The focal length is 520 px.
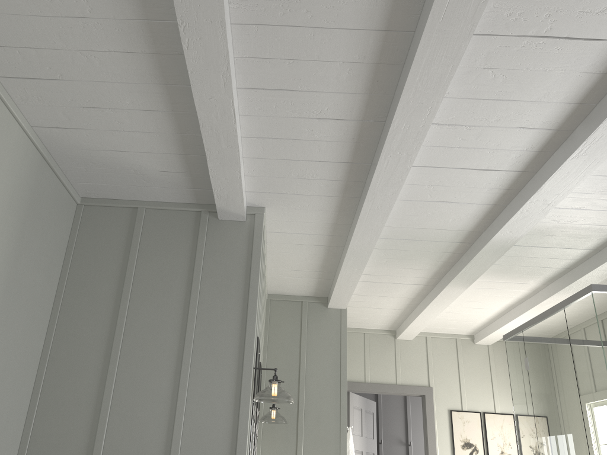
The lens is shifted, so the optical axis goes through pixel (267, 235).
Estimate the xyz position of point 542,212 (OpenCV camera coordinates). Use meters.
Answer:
(1.53, -0.13, 2.91)

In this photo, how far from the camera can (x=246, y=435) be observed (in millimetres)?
2733

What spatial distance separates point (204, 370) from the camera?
2.88m

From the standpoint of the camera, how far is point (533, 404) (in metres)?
3.55

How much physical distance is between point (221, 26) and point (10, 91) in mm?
1155

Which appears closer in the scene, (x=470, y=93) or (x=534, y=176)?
(x=470, y=93)

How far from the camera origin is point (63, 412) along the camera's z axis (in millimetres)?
2796

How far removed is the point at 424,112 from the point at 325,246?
1.71 m

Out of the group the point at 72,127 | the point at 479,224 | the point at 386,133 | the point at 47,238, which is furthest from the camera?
the point at 479,224

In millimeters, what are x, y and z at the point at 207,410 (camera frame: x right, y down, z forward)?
(-319, 935, 2794)

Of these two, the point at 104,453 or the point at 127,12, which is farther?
the point at 104,453

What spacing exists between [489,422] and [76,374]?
14.2 ft

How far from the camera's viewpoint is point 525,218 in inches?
117

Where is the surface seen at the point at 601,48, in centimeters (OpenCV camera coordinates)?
(124, -69, 193)

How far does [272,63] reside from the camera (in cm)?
211

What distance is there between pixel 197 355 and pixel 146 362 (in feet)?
0.93

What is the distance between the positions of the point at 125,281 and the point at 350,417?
334 cm

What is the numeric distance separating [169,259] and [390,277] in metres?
1.96

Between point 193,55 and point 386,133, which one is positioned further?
point 386,133

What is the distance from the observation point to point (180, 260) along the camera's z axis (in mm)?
3147

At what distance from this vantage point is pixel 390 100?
2.27 meters

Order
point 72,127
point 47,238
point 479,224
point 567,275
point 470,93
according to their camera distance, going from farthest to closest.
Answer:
point 567,275
point 479,224
point 47,238
point 72,127
point 470,93

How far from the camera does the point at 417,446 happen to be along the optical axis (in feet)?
21.4
